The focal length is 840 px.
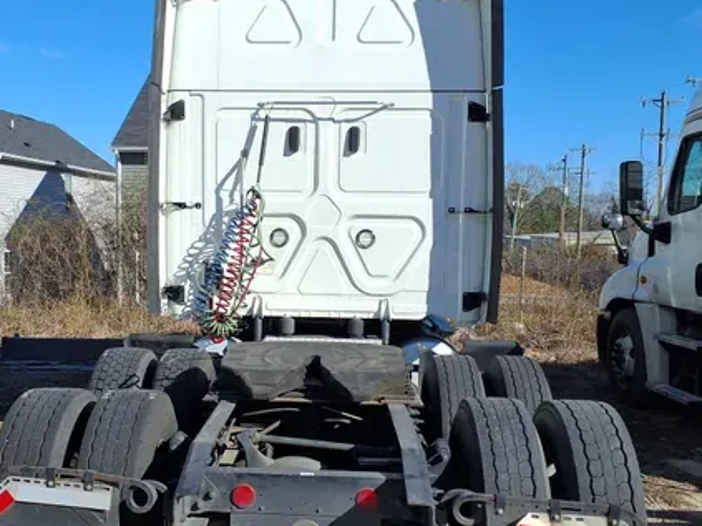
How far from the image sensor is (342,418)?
439cm

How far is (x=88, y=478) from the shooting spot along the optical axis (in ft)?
9.68

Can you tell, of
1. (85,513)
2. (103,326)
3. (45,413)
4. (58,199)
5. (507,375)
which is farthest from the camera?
(58,199)

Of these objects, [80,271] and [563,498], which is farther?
[80,271]

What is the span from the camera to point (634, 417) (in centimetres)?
862

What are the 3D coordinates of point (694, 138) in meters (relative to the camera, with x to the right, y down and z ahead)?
(3.11, -1.12, 8.00)

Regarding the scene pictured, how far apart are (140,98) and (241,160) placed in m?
20.9

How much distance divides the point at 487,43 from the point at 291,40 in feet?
4.35

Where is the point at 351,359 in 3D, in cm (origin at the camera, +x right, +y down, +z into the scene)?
(0, 49, 429)

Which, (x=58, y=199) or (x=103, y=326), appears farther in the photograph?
(x=58, y=199)

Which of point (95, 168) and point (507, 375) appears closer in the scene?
point (507, 375)

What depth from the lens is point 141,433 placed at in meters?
3.41

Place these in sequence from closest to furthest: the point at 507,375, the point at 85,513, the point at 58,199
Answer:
1. the point at 85,513
2. the point at 507,375
3. the point at 58,199

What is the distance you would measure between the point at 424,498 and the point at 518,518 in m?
0.32

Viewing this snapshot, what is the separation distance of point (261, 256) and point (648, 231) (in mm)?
4601

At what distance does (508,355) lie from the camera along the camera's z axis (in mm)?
5736

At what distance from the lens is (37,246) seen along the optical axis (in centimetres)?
1618

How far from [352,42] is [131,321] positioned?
935 cm

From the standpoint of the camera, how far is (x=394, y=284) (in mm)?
6008

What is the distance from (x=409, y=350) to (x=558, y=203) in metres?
46.5

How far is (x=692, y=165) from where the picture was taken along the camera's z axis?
8.03 meters

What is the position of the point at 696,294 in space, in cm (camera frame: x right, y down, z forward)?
(306, 29, 777)

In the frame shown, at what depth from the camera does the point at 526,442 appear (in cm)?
331
